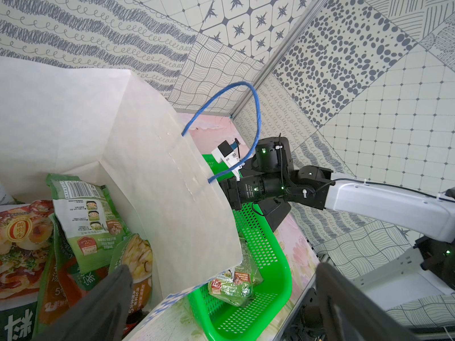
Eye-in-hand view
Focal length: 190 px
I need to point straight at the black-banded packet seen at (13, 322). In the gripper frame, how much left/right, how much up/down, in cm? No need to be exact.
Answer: 24 cm left and 16 cm down.
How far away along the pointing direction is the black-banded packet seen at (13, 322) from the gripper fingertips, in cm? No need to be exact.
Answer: 6 cm.
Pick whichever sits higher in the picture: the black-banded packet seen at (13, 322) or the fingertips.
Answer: The fingertips.
